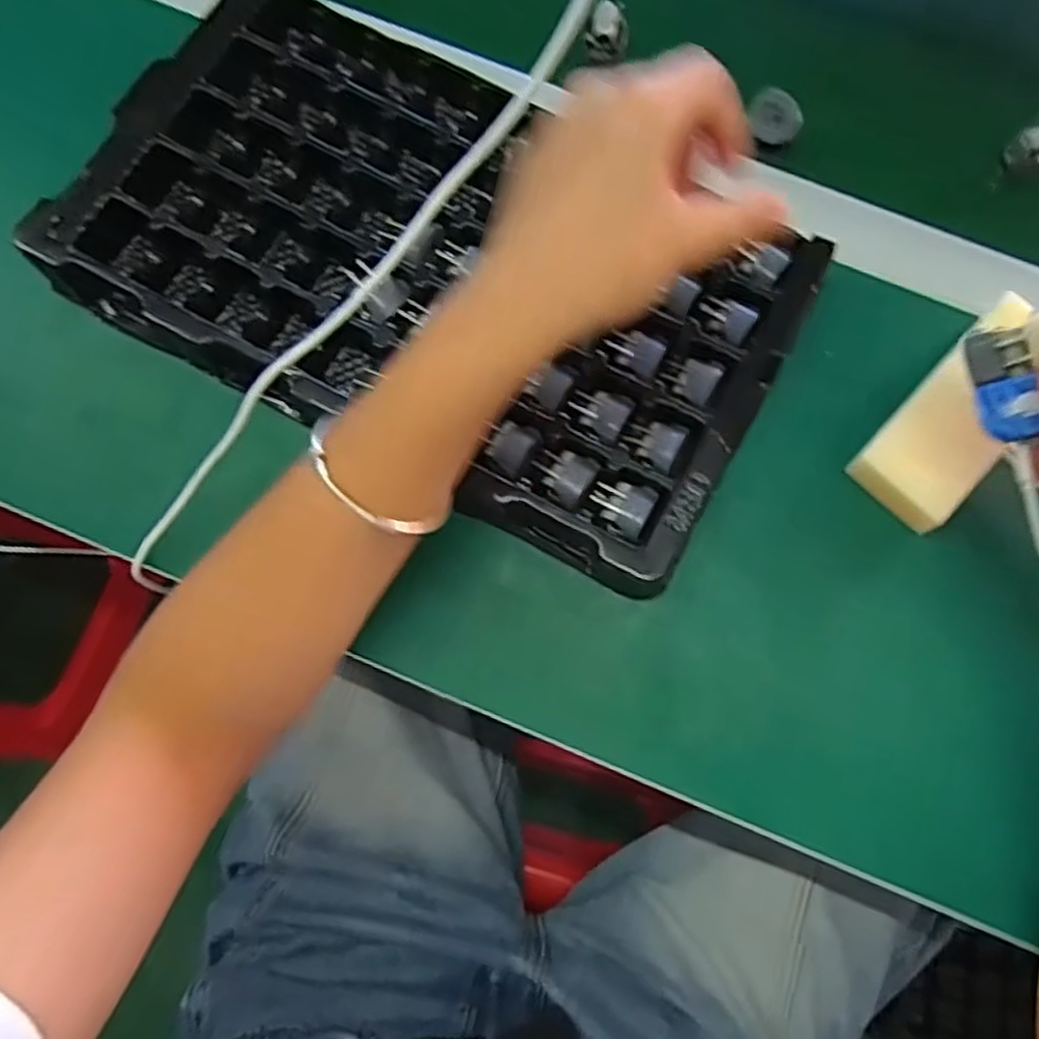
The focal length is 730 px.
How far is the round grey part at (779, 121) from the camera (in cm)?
42.2
